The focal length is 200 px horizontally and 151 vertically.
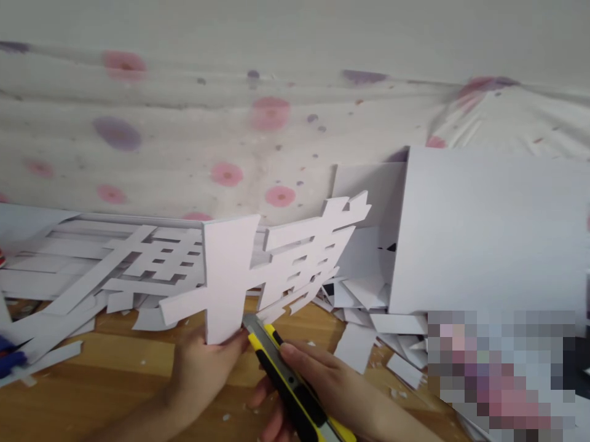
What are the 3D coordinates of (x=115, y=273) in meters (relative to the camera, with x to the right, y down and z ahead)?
(-0.373, 0.145, 0.360)

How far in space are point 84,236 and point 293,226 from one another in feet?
1.840

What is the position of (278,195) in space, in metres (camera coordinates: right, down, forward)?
(-0.044, -0.084, 0.485)

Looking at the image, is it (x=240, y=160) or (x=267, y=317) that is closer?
(x=267, y=317)

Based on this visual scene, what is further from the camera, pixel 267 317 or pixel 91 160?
pixel 91 160

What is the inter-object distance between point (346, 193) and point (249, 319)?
0.397 metres

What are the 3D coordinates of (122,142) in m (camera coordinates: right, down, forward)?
(-0.379, -0.229, 0.380)

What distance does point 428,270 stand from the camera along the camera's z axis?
41.4 centimetres

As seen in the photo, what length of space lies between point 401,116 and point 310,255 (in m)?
0.386

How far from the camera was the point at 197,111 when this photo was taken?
355mm

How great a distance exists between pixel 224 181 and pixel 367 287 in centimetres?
44.9

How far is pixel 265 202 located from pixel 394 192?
0.307 metres

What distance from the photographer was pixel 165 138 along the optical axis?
38.3 cm

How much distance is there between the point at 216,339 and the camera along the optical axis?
0.648ft

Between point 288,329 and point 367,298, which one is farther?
point 367,298

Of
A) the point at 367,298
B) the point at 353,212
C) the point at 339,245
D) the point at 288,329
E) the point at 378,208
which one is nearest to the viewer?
the point at 353,212

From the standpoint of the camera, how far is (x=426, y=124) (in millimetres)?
401

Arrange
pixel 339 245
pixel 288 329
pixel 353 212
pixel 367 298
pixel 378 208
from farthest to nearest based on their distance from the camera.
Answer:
pixel 378 208, pixel 367 298, pixel 288 329, pixel 339 245, pixel 353 212

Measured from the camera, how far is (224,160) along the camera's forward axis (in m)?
0.422

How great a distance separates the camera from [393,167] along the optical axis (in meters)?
0.456

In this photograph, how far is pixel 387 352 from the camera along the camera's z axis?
13.72 inches

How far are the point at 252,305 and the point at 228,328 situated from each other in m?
0.042

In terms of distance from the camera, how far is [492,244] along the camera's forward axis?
0.437 m
